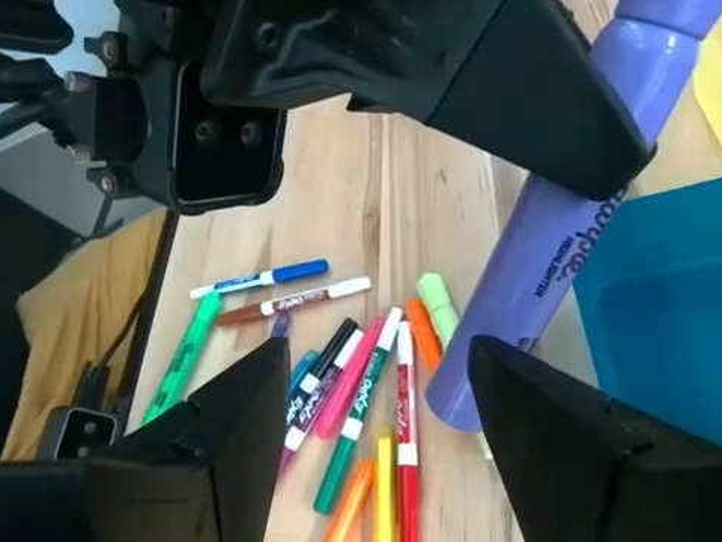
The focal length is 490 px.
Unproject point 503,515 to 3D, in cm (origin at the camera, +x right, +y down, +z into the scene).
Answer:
(7.5, 12.9, 26.0)

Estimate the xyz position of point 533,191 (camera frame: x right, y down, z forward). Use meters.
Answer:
(0.032, -0.015, 0.093)

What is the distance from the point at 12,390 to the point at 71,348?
0.10 m

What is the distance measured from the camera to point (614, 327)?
0.909ft

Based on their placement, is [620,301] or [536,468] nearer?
[536,468]

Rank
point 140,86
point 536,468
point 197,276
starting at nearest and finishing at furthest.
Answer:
point 536,468 < point 140,86 < point 197,276

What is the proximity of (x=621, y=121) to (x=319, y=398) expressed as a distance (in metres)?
0.28

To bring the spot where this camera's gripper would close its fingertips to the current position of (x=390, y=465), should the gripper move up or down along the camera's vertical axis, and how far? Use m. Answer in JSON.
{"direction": "down", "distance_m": 0.096}

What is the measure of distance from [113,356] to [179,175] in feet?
1.15

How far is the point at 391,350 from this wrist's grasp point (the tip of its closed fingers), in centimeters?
22.0

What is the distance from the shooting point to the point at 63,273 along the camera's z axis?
0.71 m

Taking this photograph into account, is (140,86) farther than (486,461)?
No

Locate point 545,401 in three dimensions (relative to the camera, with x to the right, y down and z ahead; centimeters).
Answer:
(2.8, 2.0, 7.6)

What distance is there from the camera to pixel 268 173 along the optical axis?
0.15 m

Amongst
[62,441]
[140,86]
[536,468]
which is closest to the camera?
[536,468]

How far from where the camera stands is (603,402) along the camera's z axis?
0.07m

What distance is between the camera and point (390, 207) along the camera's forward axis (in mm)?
385

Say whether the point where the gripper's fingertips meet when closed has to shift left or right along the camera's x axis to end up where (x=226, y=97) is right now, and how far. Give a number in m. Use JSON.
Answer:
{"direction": "left", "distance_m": 0.034}

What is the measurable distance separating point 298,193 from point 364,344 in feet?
0.55

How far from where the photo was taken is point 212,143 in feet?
0.46

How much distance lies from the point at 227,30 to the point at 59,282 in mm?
750

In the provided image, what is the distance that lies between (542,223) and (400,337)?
0.772 feet

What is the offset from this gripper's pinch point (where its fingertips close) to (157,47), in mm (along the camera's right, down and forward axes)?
(-56, -74, 8)

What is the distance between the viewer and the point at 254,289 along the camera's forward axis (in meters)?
0.41

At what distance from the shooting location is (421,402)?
305mm

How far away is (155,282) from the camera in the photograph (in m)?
0.47

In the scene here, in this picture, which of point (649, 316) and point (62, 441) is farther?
point (62, 441)
